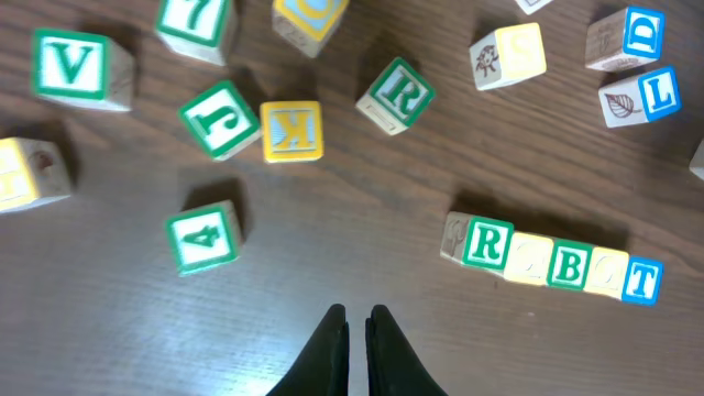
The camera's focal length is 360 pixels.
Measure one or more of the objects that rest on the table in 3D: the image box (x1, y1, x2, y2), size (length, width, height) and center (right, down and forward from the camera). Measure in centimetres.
wooden letter block: [32, 29, 134, 111]; [3.3, 3.3, 3.1]; [-13.2, -6.1, 18.0] cm
wooden letter block: [356, 57, 436, 135]; [3.3, 3.1, 3.0]; [2.4, -5.7, 21.2] cm
wooden letter block: [470, 23, 547, 90]; [3.4, 3.2, 3.0]; [9.6, -8.7, 22.5] cm
wooden letter block: [440, 212, 472, 264]; [3.0, 0.5, 2.6]; [6.5, 2.4, 22.8] cm

